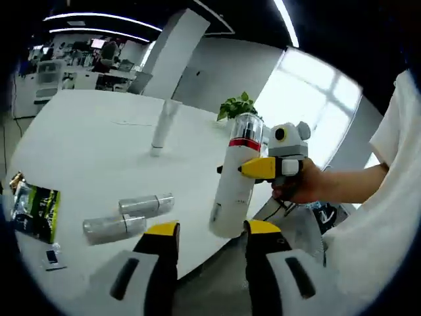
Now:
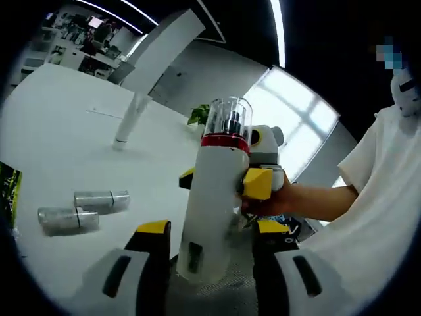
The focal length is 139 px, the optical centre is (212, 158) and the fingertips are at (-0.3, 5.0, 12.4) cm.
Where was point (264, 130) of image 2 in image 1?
[288, 127]
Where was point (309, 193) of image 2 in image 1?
[340, 178]
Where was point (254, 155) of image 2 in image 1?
[281, 149]
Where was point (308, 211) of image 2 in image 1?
[342, 194]
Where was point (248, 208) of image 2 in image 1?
[281, 195]
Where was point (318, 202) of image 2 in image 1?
[350, 184]
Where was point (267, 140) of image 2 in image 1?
[291, 135]
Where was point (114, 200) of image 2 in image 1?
[159, 203]
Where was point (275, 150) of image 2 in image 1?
[298, 142]
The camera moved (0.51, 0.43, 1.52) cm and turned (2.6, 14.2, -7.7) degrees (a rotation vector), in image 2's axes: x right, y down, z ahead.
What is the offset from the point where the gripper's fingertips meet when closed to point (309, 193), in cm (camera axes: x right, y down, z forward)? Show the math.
Match in image 1: (340, 178)
Lens distortion: too large to triangulate
Depth ≈ 20.8 cm
Right of the camera ≈ 18.0 cm
Down from the camera ≈ 6.6 cm
From the fingertips = (right, down, depth) − fingertips = (18.0, 6.6, 20.8) − (-0.3, 5.0, 12.4) = (18.3, 1.6, 8.4) cm
Would the fingertips close on that exact spot? no
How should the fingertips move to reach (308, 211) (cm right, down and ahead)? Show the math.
Match in image 1: (342, 194)
Lens distortion: too large to triangulate
Depth ≈ 20.6 cm
Right of the camera ≈ 18.4 cm
Down from the camera ≈ 10.2 cm
From the fingertips = (right, down, depth) − fingertips = (18.4, 10.2, 20.6) − (-0.3, 5.0, 12.4) = (18.7, 5.2, 8.2) cm
Would the fingertips close on that exact spot? no
